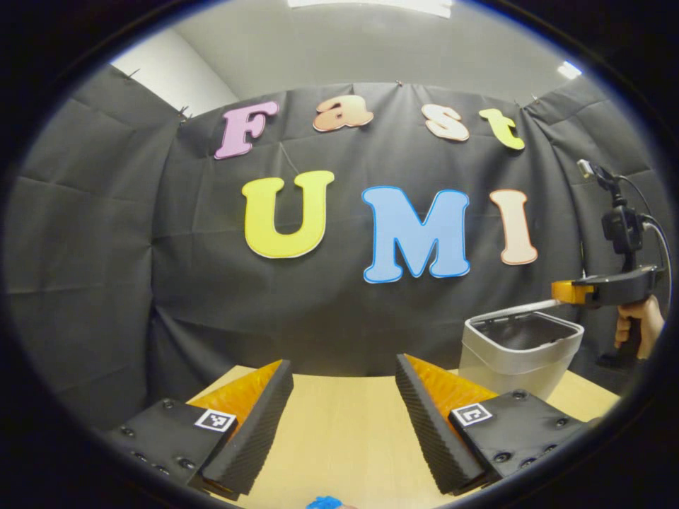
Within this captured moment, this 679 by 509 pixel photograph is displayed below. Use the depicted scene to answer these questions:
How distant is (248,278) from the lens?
0.67m

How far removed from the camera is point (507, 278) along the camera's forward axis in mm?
526

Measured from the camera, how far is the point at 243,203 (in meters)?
0.69

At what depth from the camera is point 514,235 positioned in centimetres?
53.4

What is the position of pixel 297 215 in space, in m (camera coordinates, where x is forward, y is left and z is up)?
(0.673, 0.128, 0.136)

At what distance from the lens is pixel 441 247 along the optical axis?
59.8 centimetres

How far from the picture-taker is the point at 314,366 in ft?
2.06

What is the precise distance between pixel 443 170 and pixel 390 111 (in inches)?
12.73

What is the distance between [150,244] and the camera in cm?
73.0

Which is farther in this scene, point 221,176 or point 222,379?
point 221,176

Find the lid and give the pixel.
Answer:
(512,307)

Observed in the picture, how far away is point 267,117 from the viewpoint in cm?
72.1

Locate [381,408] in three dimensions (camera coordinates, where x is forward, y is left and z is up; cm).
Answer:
(42.8, -10.5, -43.1)

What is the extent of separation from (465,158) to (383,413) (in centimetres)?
85.4

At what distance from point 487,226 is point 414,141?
0.38 m

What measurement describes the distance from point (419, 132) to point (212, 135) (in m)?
0.83
